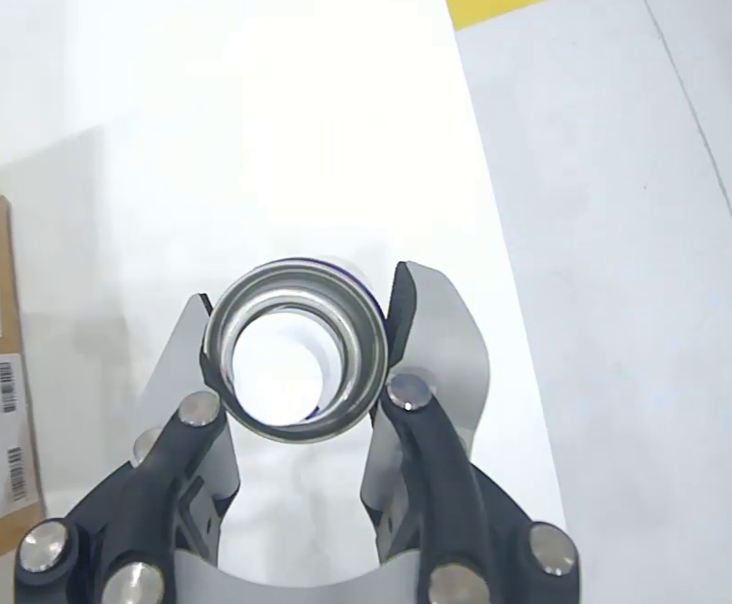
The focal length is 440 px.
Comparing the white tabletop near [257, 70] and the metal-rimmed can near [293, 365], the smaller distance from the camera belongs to the metal-rimmed can.
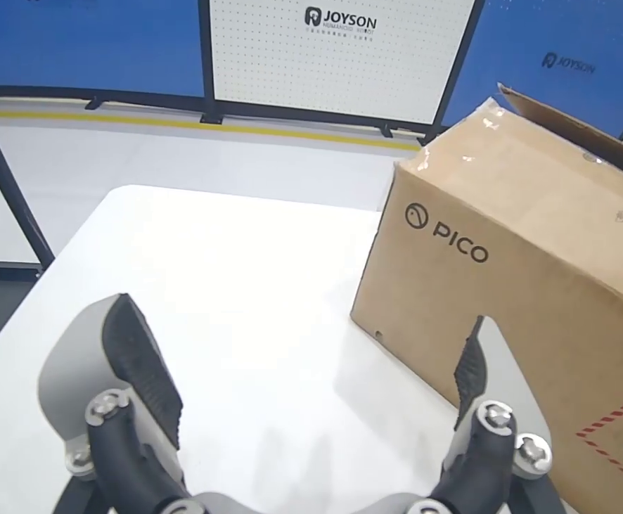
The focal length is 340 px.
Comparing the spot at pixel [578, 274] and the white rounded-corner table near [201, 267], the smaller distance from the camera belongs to the spot at pixel [578, 274].
